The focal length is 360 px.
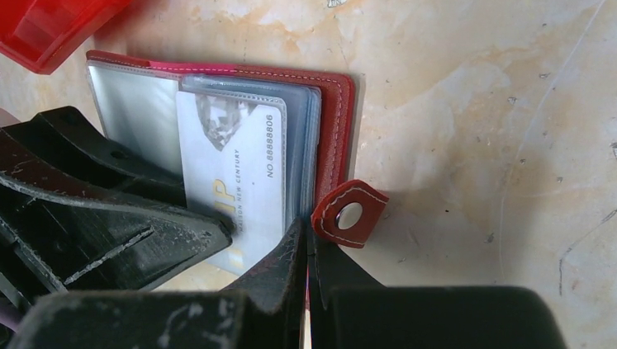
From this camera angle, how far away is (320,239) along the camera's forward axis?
11.4cm

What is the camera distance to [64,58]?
0.219 metres

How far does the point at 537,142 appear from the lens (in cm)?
10.1

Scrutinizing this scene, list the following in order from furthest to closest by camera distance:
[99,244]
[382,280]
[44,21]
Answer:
[44,21] → [99,244] → [382,280]

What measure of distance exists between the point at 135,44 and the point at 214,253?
14.1 cm

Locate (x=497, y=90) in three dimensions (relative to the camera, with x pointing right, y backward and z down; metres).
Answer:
(0.057, -0.105, -0.025)

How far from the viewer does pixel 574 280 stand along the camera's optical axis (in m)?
0.101

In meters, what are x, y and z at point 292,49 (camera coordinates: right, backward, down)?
(-0.006, -0.148, -0.052)

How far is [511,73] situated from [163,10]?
0.581 ft

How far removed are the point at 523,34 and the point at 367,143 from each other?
6.0cm

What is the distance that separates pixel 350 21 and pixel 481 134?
62mm

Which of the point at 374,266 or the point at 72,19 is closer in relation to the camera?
the point at 374,266

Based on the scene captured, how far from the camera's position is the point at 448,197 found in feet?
0.392

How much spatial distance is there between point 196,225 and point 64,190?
59 mm

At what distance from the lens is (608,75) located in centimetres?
8.9

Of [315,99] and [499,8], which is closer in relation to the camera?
[499,8]

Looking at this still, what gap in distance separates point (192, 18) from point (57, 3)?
6.6 cm

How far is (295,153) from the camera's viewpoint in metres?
0.135

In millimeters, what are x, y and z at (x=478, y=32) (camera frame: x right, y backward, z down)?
(52, -106, -43)

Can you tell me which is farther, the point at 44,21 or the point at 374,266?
the point at 44,21

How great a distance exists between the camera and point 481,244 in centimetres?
11.6

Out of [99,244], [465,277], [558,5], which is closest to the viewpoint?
[558,5]

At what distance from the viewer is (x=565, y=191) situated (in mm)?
99
